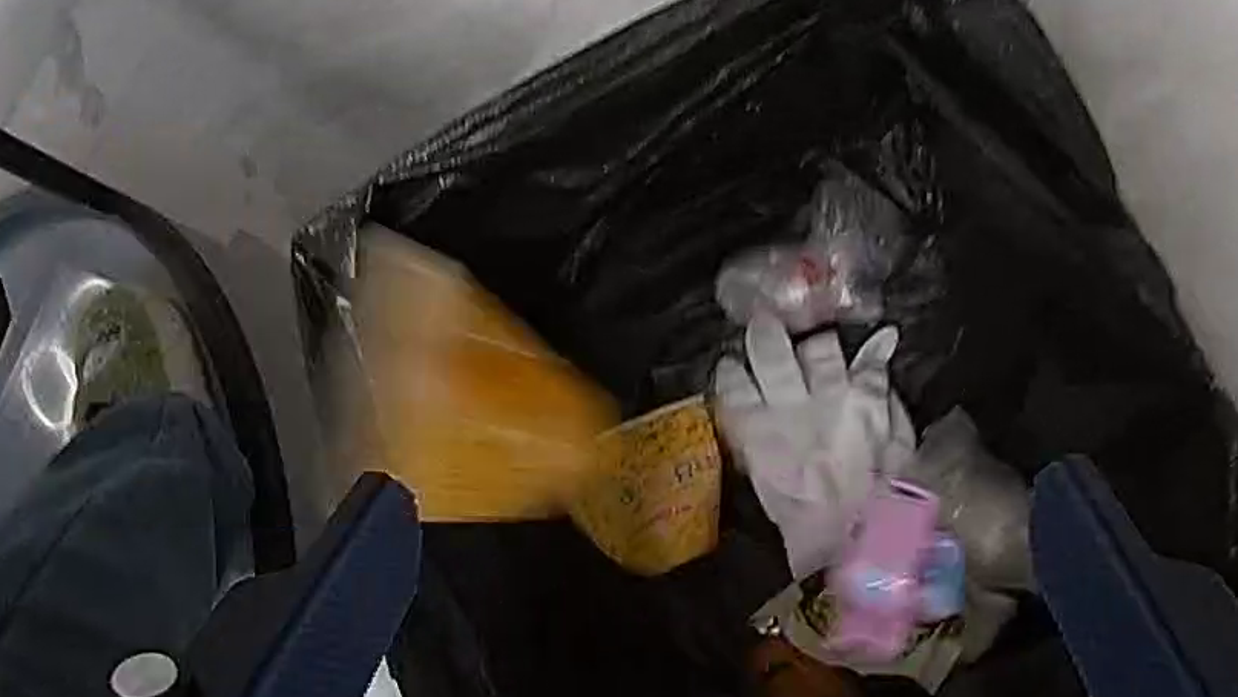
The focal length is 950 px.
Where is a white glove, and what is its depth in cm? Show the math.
Pixel: (816, 427)
Opposite edges: (731, 452), (911, 421)
Apparent span = √((911 − 731)² + (452 − 421)²) = 183 px
Physical span ≈ 9.1 cm
Depth = focal length × physical span ÷ apparent span = 950 × 9.1 ÷ 183 = 47.2 cm
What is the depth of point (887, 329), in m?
0.46
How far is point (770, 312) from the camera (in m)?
0.48
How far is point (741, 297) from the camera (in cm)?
49.1
